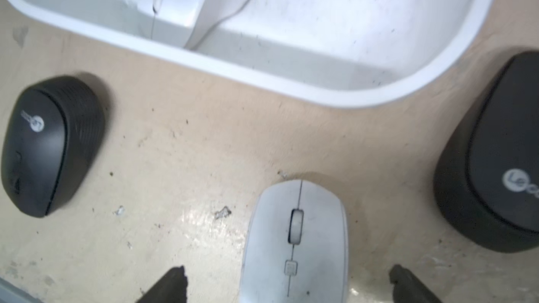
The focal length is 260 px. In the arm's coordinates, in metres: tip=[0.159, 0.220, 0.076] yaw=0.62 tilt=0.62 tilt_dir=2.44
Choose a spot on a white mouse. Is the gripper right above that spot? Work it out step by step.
White mouse: pixel (296, 250)
Spot straight below the gripper: (304, 252)
Error right in the image: about -0.004 m
Error up in the image: about 0.001 m
Image right, in the arm's axes = (cos(yaw), sin(yaw)) = (cos(0.62), sin(0.62)) = (0.814, 0.581)
Image up, in the arm's axes = (-sin(yaw), cos(yaw)) = (-0.581, 0.814)
Move = error right * image right + error up * image up = -0.004 * (0.814, 0.581) + 0.001 * (-0.581, 0.814) = (-0.004, -0.002) m
Target = tip + move = (0.159, 0.220) + (-0.004, -0.002) = (0.155, 0.218) m
Distance to move = sqrt((-0.004)^2 + (-0.002)^2) = 0.004 m
Lined up (within 0.02 m)? 0.004 < 0.02, so yes
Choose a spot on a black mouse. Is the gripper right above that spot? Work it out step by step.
Black mouse: pixel (523, 161)
Spot straight below the gripper: (304, 252)
Error right in the image: about 0.103 m
Error up in the image: about 0.044 m
Image right, in the arm's axes = (cos(yaw), sin(yaw)) = (cos(0.62), sin(0.62)) = (0.814, 0.581)
Image up, in the arm's axes = (-sin(yaw), cos(yaw)) = (-0.581, 0.814)
Move = error right * image right + error up * image up = 0.103 * (0.814, 0.581) + 0.044 * (-0.581, 0.814) = (0.058, 0.096) m
Target = tip + move = (0.159, 0.220) + (0.058, 0.096) = (0.217, 0.316) m
Distance to move = sqrt(0.058^2 + 0.096^2) = 0.112 m
Lined up (within 0.02 m)? 0.112 >= 0.02, so no
